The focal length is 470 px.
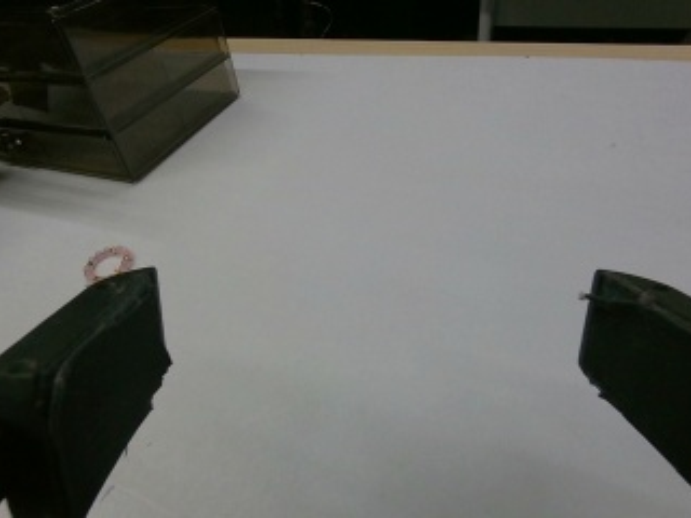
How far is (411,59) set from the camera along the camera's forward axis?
0.40 meters

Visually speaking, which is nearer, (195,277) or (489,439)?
(489,439)

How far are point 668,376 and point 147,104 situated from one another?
1.012ft

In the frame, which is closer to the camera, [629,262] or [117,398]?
[117,398]

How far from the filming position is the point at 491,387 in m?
0.17

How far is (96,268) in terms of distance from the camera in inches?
9.73

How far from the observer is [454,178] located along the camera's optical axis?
0.27 metres

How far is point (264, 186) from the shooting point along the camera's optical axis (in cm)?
28.5

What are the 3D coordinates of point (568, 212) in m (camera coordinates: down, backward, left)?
(-0.023, -0.235, -0.110)

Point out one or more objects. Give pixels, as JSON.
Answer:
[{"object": "ring", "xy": [109, 262]}]

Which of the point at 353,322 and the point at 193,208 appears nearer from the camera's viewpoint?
the point at 353,322

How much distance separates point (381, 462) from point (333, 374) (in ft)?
0.13

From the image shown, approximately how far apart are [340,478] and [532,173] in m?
0.19

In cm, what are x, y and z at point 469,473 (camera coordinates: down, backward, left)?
(6.8, -15.0, -3.9)

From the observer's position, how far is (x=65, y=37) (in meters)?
0.24

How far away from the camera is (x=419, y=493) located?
147 millimetres

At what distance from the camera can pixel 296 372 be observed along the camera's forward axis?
0.606 ft

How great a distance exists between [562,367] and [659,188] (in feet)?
0.42
